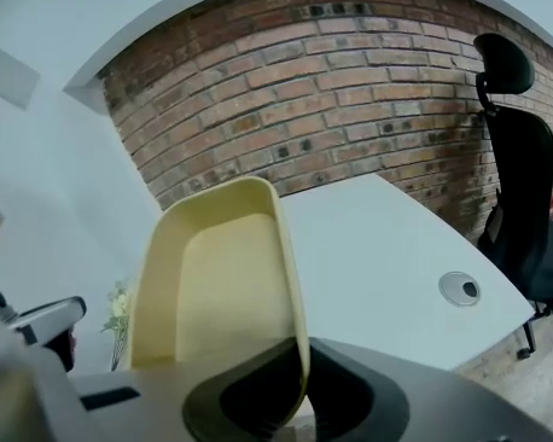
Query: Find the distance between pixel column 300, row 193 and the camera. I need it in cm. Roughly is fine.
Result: 64
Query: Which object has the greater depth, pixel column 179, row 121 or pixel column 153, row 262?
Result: pixel column 179, row 121
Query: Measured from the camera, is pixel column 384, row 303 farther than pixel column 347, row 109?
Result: No
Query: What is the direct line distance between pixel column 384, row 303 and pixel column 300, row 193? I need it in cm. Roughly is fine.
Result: 49
